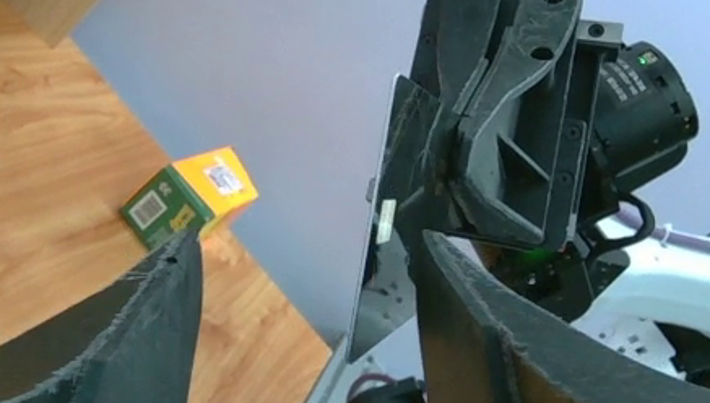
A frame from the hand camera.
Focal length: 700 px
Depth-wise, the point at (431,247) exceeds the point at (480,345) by 4 cm.
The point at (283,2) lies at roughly 81 cm from the camera.
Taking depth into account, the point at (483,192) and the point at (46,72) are 65 cm apart.
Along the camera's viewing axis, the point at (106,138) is 73 cm out.
